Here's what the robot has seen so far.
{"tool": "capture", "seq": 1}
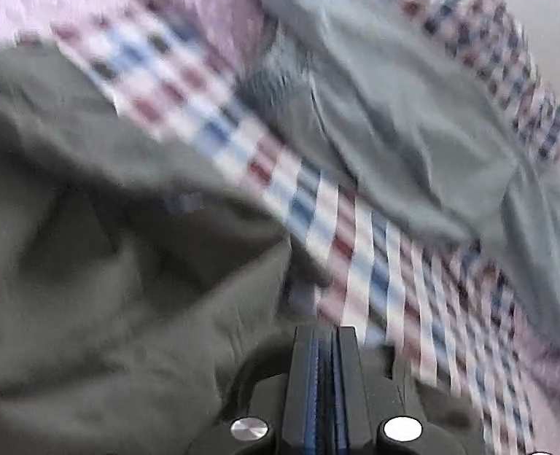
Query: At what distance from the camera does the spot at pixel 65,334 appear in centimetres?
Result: ~15.1cm
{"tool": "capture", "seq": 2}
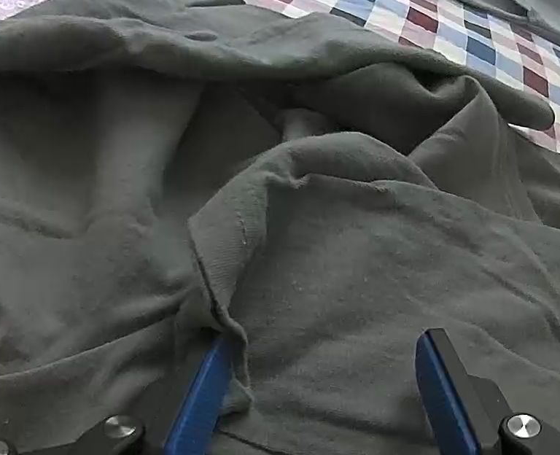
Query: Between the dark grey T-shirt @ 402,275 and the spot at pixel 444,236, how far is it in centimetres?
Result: ~2.5cm
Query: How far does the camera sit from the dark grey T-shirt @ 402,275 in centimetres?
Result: ~14.1cm
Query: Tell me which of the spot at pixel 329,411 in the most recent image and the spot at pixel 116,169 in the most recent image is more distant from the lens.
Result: the spot at pixel 116,169 in the most recent image
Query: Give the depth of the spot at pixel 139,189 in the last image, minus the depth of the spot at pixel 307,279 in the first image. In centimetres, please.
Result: -16.4cm
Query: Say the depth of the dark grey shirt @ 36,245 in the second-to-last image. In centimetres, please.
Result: ~17.4cm
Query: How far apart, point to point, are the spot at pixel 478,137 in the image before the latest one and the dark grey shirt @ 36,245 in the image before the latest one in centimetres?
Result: ~68.0cm
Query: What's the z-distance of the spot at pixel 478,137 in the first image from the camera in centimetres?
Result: ~67.8cm
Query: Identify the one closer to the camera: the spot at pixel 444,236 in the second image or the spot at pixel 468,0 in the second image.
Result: the spot at pixel 444,236 in the second image
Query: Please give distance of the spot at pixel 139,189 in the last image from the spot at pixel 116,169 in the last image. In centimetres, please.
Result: ~1.0cm
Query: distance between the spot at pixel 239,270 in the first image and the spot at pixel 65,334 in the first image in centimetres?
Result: ~9.9cm
